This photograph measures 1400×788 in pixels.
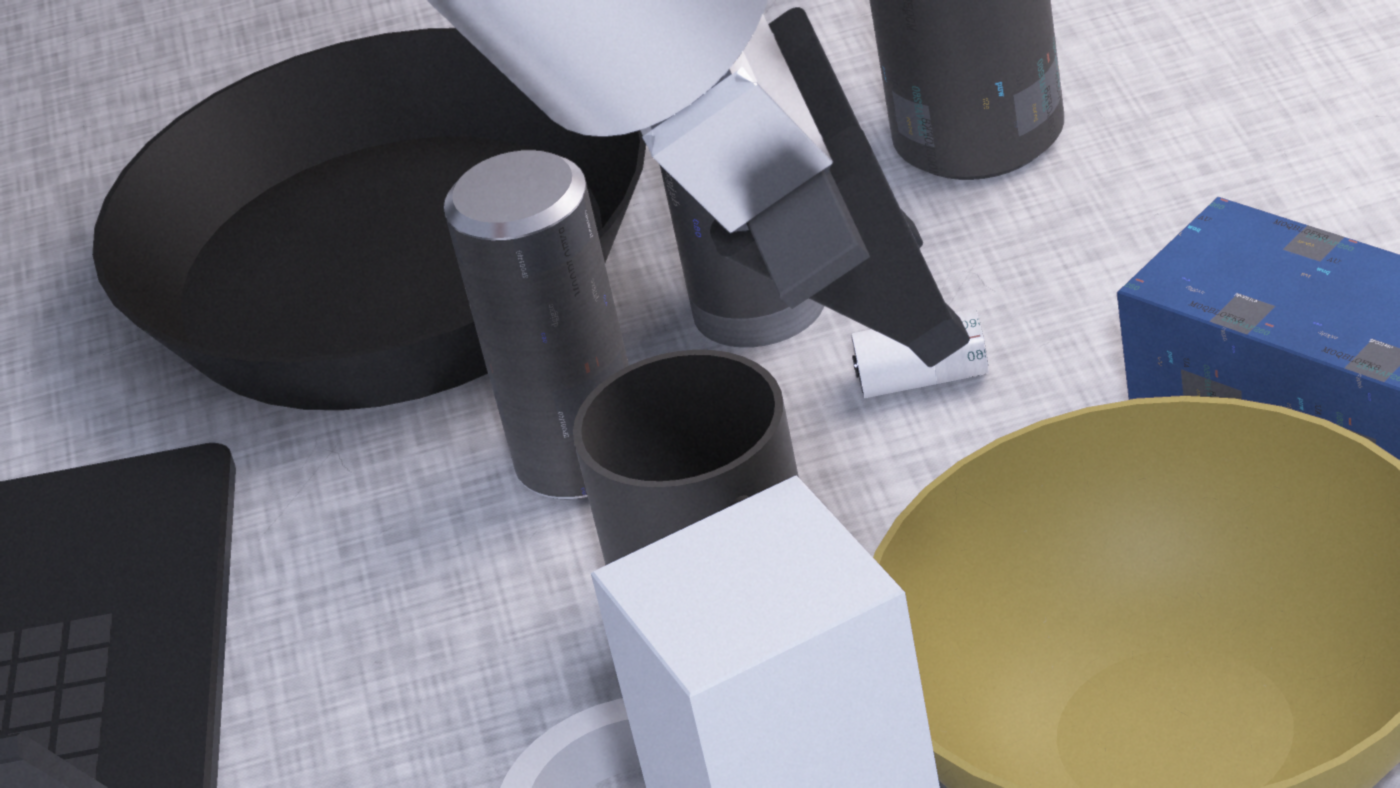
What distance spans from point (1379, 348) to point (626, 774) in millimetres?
302

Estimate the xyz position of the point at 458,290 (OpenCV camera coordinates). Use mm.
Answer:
(-102, -44, 1349)

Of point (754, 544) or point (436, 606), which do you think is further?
point (436, 606)

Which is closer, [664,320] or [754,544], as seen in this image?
[754,544]

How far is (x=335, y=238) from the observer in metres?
1.396

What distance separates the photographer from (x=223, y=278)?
4.549 ft

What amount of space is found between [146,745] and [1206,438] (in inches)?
15.54

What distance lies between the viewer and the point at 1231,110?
4.467ft

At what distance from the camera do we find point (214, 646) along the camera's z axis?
3.894 feet

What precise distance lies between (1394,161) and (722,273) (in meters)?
0.285

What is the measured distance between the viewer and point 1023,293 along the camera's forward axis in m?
1.288

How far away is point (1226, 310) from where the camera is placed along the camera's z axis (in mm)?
1140

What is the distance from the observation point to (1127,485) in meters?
1.125

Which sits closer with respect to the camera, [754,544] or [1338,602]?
[754,544]

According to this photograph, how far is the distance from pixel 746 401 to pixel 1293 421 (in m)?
0.194

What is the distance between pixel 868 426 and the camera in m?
1.239

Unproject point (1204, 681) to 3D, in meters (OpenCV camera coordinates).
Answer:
(0.173, 0.099, 1.095)
